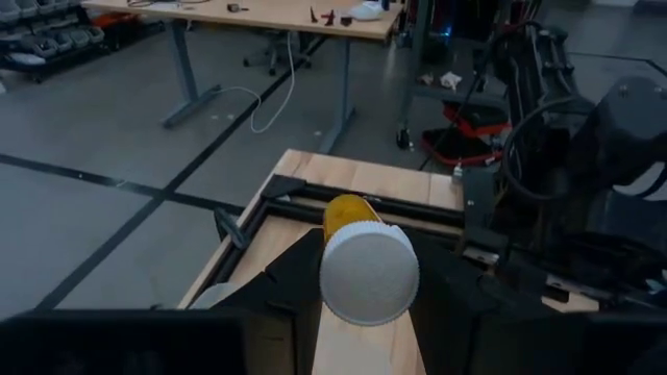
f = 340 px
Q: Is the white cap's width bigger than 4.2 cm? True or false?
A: false
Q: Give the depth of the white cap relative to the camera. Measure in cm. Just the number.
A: 8
